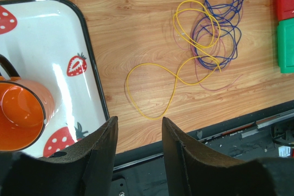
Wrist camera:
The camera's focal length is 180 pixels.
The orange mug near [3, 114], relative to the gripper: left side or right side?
Left
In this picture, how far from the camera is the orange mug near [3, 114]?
27.1 cm
